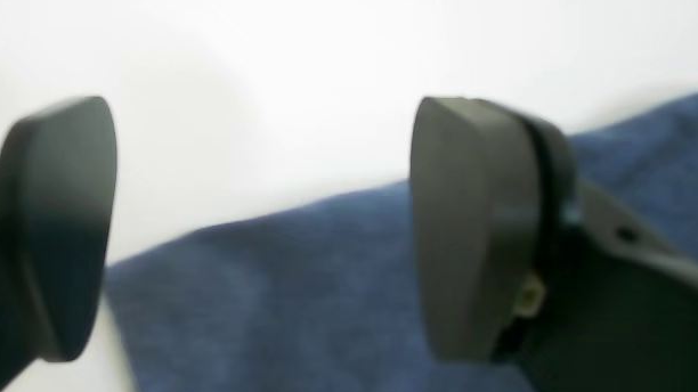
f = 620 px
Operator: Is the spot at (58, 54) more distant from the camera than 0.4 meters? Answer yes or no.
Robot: No
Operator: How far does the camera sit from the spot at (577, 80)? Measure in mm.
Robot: Around 178 millimeters
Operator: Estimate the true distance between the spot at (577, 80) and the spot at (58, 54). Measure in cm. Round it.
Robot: Around 15 centimeters
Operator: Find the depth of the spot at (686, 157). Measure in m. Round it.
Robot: Around 0.17 meters
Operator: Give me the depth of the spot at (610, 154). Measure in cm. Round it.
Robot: Around 17 centimeters
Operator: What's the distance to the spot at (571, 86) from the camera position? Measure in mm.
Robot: Around 178 millimeters
